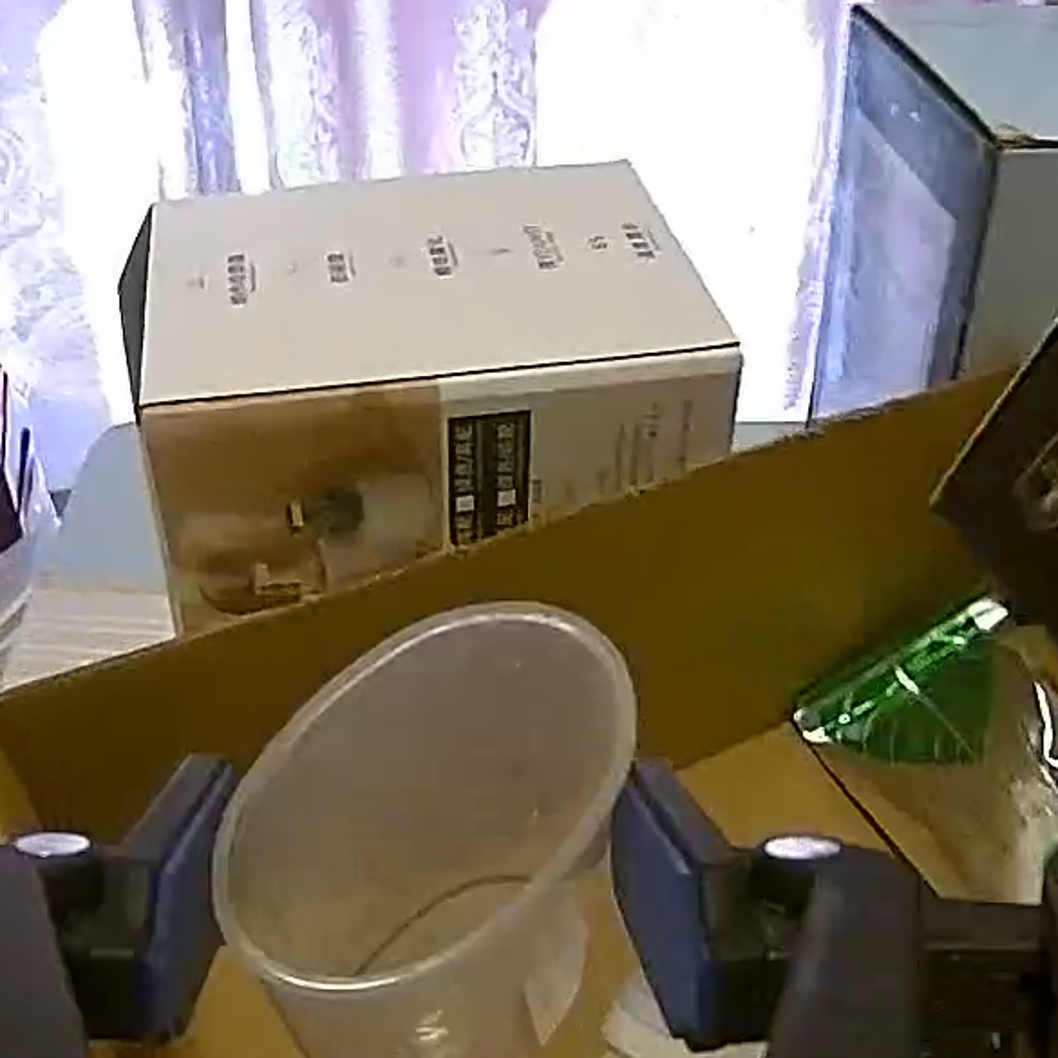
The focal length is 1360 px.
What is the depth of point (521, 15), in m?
1.302
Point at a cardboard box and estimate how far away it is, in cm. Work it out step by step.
Location: (371, 377)
Endpoints: (139, 424), (723, 317)
Apparent size = √((723 - 139)² + (424 - 317)²) = 594 px
Physical size ≈ 17.6 cm
Distance from the camera = focal length · physical size / apparent size = 1360 · 17.6 / 594 = 40.3 cm
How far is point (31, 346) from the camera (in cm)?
145.8
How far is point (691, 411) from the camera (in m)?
0.400
